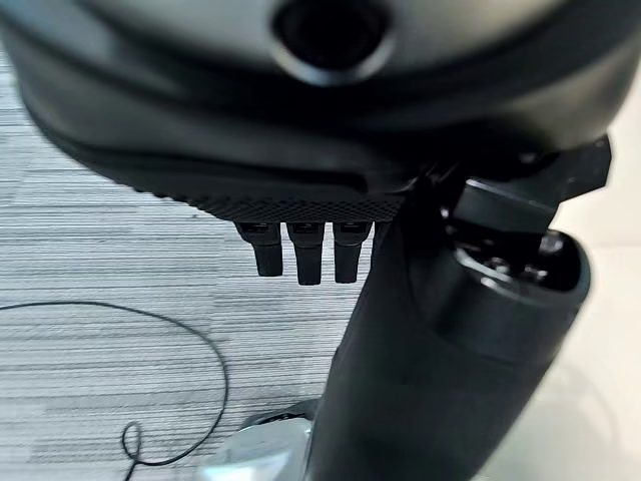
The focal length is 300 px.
**Question:** Give me the direct distance from the spot at (158, 142) to the spot at (252, 64).
A. 2.5 cm
B. 4.8 cm
**Answer:** A.

**Question:** What's the distance from my viewpoint to the spot at (396, 181)?
A. 6.2 cm
B. 3.2 cm
**Answer:** A.

**Question:** please estimate depth for the spot at (379, 464)
A. 14.0 cm
B. 8.3 cm
C. 4.9 cm
**Answer:** B.

**Question:** What's the length of the vector from the spot at (545, 384) to the spot at (396, 181)?
A. 28.9 cm
B. 11.2 cm
C. 17.9 cm
**Answer:** A.

**Question:** For this image, determine the depth of the spot at (252, 64).
A. 4.4 cm
B. 2.3 cm
**Answer:** A.

